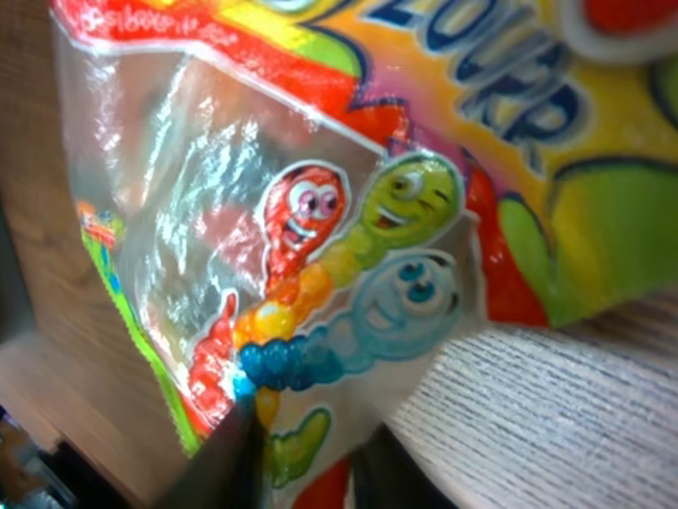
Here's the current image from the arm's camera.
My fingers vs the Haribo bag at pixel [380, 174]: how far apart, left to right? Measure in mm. right by 13 millimeters
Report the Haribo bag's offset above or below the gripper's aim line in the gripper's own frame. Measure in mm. up by 51 millimeters
